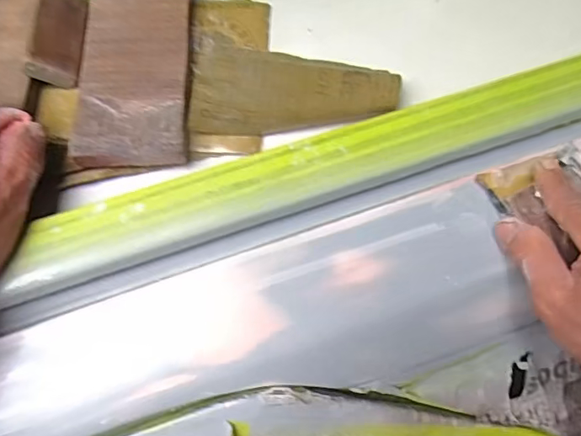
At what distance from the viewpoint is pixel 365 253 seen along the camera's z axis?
13.24 inches

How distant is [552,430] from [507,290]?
16.1 centimetres

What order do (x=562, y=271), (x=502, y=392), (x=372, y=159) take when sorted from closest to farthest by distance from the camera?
(x=562, y=271)
(x=372, y=159)
(x=502, y=392)

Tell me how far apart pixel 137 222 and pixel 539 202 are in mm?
266

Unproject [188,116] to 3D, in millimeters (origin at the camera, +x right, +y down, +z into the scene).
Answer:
(-72, -71, 347)

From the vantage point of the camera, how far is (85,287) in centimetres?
31.9

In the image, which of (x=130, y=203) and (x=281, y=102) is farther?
(x=281, y=102)

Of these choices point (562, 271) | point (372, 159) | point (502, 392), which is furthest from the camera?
point (502, 392)

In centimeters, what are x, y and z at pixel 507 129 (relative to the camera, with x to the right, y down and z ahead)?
(15.7, -6.4, 35.6)

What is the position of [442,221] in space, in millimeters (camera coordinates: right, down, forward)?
(107, 3, 347)

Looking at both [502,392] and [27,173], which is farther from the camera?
[502,392]

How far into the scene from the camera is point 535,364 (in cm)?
39.8

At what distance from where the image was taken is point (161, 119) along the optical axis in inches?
13.56

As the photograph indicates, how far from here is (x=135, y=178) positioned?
357mm

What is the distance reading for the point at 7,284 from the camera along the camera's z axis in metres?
0.301

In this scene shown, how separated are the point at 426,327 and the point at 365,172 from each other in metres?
0.119

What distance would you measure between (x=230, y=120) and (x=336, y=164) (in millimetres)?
84

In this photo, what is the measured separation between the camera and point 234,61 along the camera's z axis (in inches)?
13.38

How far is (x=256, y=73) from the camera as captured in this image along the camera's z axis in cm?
34.4

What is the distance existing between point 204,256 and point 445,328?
18.0cm

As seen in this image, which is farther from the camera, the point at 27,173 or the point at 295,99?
the point at 295,99

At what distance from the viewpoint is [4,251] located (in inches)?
11.45

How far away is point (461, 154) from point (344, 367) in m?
0.171
